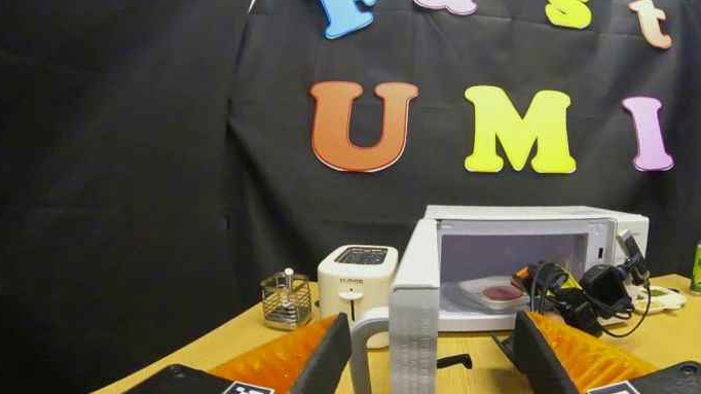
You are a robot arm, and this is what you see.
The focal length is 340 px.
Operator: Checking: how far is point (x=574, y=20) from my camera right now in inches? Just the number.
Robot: 30.2
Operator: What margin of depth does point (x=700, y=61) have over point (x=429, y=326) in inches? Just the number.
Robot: 15.6
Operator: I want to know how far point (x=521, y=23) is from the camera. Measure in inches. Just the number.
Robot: 32.1
